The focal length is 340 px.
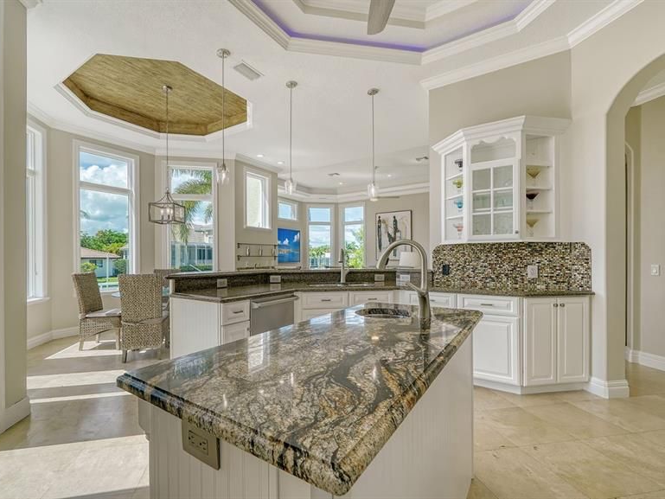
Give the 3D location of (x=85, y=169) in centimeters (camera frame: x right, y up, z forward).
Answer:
(-373, 120, 476)

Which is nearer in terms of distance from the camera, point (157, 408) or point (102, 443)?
point (157, 408)

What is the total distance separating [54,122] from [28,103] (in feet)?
1.81

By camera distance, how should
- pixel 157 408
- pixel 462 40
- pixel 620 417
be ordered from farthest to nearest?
pixel 462 40
pixel 620 417
pixel 157 408

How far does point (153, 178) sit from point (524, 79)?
5446mm

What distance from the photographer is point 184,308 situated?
2.80m

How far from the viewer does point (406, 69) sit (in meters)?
3.45

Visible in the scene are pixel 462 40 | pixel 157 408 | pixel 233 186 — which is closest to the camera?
pixel 157 408

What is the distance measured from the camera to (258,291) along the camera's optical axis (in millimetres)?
3089

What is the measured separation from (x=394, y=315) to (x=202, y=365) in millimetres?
1196

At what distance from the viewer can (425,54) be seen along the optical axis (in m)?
3.32

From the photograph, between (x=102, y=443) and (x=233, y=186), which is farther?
(x=233, y=186)

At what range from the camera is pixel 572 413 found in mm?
2681

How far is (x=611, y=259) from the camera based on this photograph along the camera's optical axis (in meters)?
2.98

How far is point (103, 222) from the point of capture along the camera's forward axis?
16.1ft

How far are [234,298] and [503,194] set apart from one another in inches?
102

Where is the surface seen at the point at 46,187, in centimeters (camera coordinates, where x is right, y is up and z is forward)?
(-387, 84, 423)

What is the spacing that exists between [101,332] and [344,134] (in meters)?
4.24

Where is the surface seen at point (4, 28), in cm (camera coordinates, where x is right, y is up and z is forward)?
(-226, 151, 213)

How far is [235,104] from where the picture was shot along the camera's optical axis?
15.1 feet

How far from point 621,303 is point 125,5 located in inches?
180

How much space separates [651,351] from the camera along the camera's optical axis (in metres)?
3.76

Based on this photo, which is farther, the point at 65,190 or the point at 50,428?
the point at 65,190
